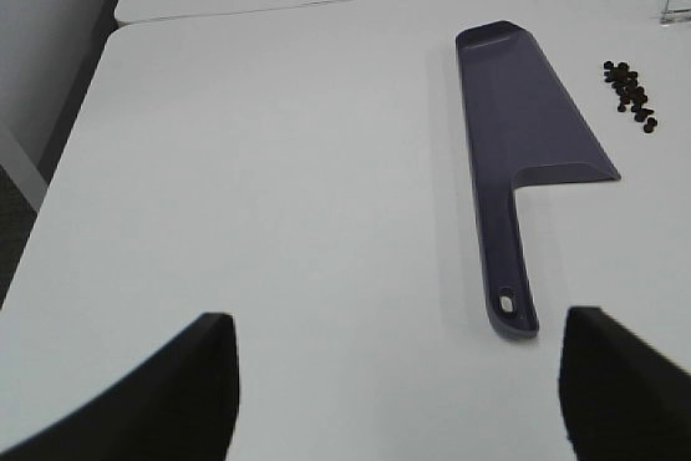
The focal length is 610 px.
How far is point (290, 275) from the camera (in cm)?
42.2
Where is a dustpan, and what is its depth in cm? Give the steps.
Location: (523, 132)
Opposite edges: (473, 185), (615, 168)
Size in the image = sqrt((615 - 473)**2 + (185 - 168)**2) = 143 px
True size ~ 10.8 cm
Depth = focal length * true size / size in the image = 610 * 10.8 / 143 = 46.1 cm
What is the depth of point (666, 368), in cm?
9.4
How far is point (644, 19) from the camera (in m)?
0.582
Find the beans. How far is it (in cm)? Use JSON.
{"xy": [629, 92], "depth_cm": 51.6}
